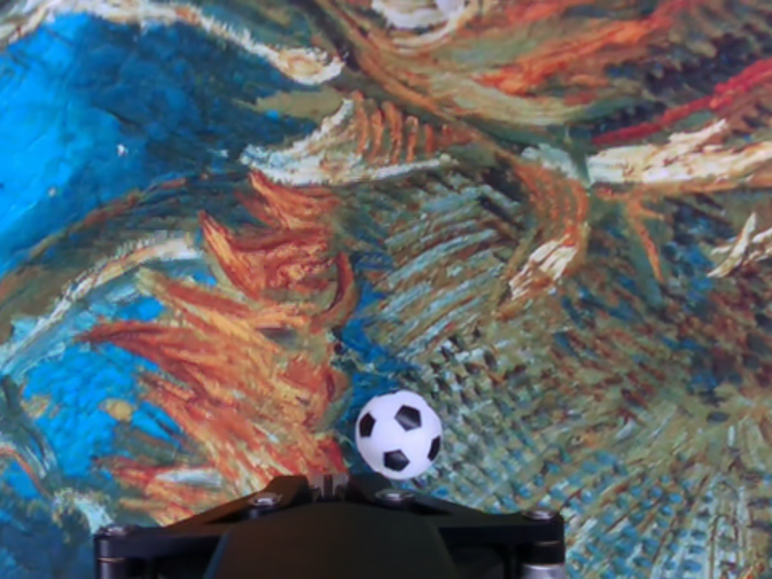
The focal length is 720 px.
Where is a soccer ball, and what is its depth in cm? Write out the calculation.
Pixel: (398, 420)
Edges: (356, 435), (439, 435)
Size in the image = 439 - 356 = 83 px
True size ≈ 3.3 cm
Depth = focal length · true size / size in the image = 720 · 3.3 / 83 = 28.6 cm
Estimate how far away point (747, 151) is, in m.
0.31
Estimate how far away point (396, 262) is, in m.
0.32
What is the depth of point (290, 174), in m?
0.32
